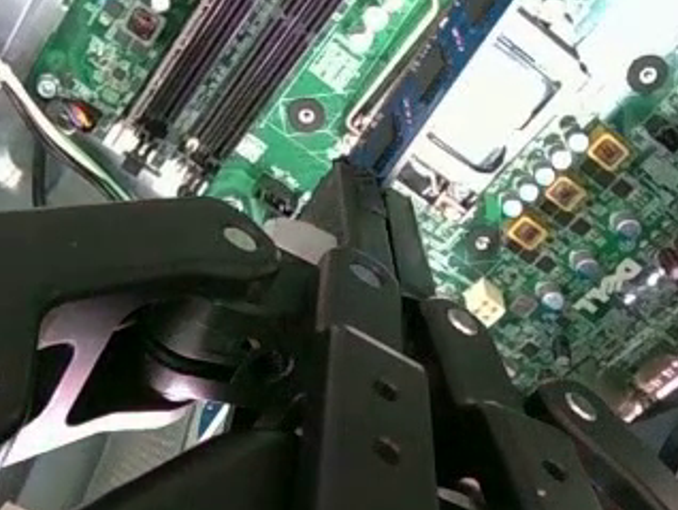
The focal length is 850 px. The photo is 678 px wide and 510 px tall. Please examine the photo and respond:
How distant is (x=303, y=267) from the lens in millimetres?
127

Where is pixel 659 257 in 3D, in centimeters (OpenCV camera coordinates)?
(11.0, 0.1, 29.6)

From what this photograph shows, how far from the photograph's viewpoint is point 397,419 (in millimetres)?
89

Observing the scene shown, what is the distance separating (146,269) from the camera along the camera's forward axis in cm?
9.8

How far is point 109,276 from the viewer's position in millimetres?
94

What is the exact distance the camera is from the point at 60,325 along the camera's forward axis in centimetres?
8.9

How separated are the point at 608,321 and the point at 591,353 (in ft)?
0.05

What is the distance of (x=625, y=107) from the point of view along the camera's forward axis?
27.0 cm

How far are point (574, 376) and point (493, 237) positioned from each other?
0.07 meters

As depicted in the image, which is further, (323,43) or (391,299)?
(323,43)

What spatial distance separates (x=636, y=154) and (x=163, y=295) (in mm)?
215

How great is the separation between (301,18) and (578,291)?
5.38 inches

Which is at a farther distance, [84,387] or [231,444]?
[84,387]

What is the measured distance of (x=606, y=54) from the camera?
262 millimetres

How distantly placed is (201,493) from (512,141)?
0.21 meters

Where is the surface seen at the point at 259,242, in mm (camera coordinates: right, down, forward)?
(-11, -2, 116)

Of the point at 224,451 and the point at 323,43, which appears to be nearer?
the point at 224,451

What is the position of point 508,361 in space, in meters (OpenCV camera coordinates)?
(0.063, 0.040, 0.320)

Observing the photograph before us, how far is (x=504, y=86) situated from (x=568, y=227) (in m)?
0.06

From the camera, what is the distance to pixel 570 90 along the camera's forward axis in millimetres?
263

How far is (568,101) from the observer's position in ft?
0.88

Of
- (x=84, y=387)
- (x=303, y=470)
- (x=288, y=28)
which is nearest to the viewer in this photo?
(x=303, y=470)

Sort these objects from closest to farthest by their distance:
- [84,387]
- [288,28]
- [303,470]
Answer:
[303,470]
[84,387]
[288,28]
